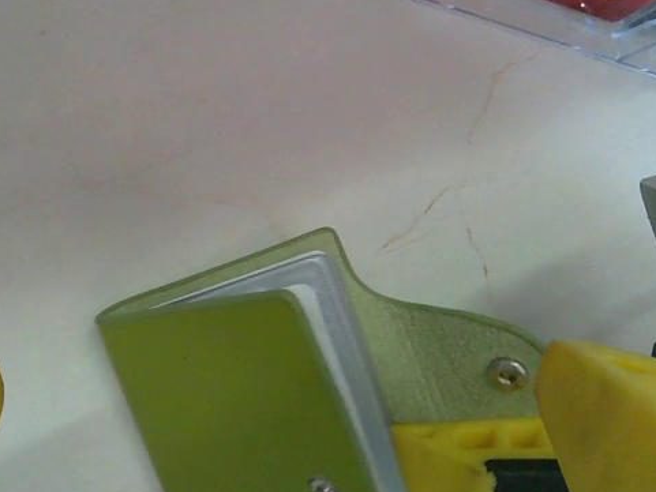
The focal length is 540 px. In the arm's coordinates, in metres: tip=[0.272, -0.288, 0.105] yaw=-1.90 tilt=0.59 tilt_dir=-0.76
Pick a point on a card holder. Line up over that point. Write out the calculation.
Card holder: pixel (231, 397)
Going straight down, the gripper lands at: (222, 325)
Error right in the picture ≈ 0.003 m
Error up in the picture ≈ -0.019 m
Picture right, in the arm's axes = (cos(yaw), sin(yaw)) = (cos(-1.90), sin(-1.90)) = (-0.323, -0.946)
Picture up, in the arm's axes = (-sin(yaw), cos(yaw)) = (0.946, -0.323)
Move = error right × picture right + error up × picture up = 0.003 × (-0.323, -0.946) + (-0.019) × (0.946, -0.323) = (-0.019, 0.003) m
Target = tip + move = (0.272, -0.288) + (-0.019, 0.003) = (0.253, -0.285) m
Distance to move = √((-0.019)² + 0.003²) = 0.019 m
Lined up before the move (within 0.02 m)? 0.019 < 0.02, so yes
